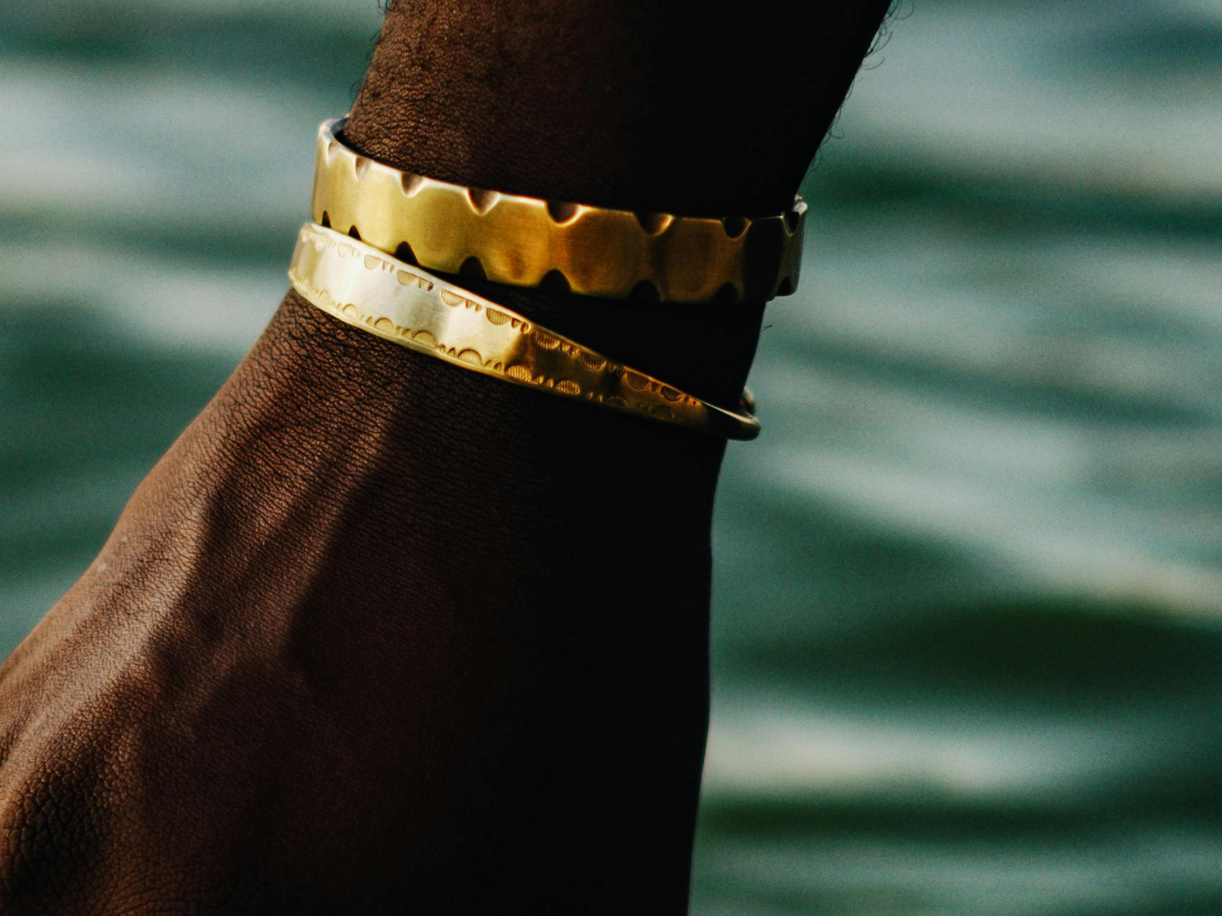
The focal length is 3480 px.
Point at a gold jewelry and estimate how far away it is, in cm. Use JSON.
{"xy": [555, 236], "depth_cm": 45.6}
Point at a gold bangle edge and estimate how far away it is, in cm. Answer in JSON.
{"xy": [521, 332], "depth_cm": 45.7}
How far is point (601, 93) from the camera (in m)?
0.455
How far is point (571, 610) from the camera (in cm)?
46.5
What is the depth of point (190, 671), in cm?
46.1
